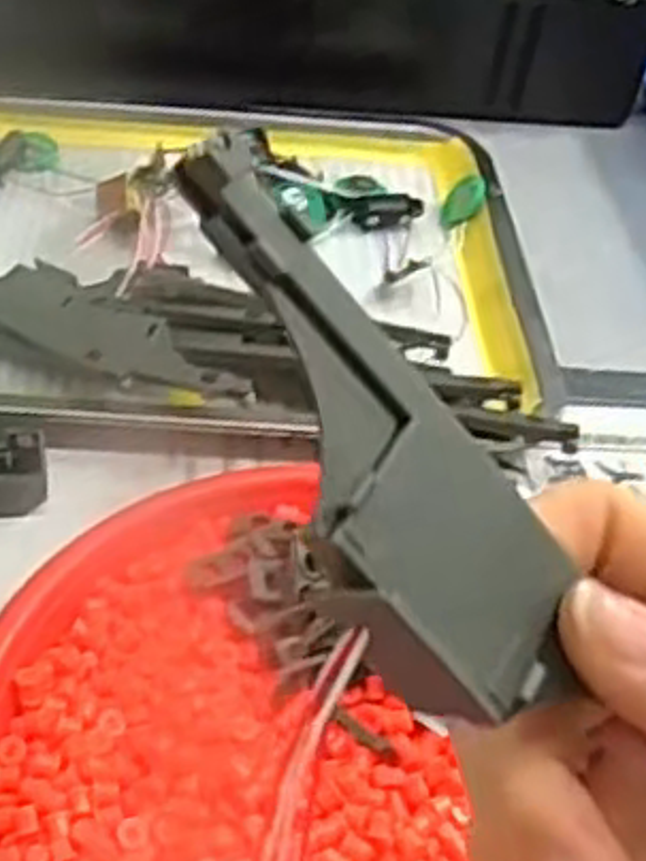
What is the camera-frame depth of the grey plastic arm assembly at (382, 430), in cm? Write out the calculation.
Edge pixels: (173, 165), (572, 694)
Physical size across the line of sight ≈ 9.4 cm
Size in pixels = √((572 − 173)² + (694 − 165)²) = 663 px
Focal length ≈ 1230 px
Distance = focal length × physical size / size in pixels = 1230 × 9.4 / 663 = 17.4 cm
